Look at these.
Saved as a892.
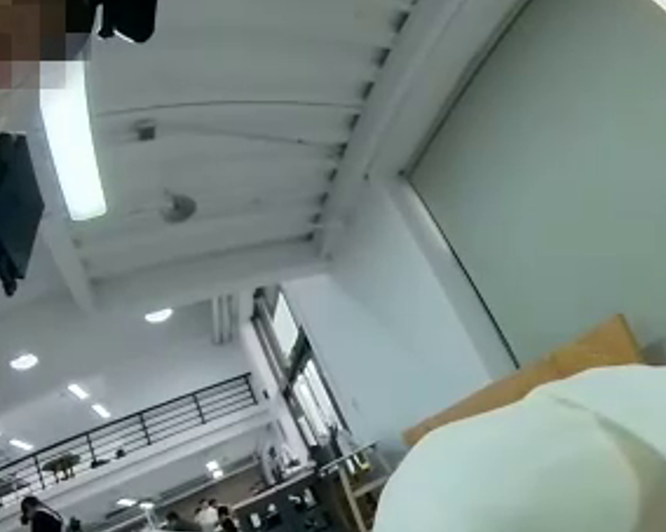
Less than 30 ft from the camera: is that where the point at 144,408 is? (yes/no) yes
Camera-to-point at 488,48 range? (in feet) 6.3
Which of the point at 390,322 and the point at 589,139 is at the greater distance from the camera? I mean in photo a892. point at 390,322
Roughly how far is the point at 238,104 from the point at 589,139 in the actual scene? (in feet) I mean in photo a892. 6.3
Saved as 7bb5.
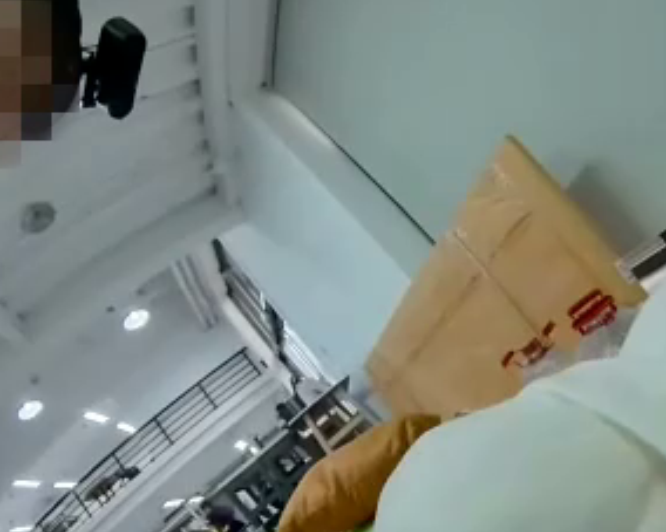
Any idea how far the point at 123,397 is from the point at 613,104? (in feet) 24.3
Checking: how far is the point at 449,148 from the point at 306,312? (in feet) 7.4
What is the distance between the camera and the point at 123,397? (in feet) 19.6
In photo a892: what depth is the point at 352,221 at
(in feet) 10.2
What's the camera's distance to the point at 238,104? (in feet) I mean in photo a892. 7.3
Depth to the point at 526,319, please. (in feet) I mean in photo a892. 6.2
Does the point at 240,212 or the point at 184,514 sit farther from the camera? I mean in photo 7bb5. point at 184,514
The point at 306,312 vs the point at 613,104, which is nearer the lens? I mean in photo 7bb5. point at 613,104
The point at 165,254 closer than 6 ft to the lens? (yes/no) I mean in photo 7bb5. no
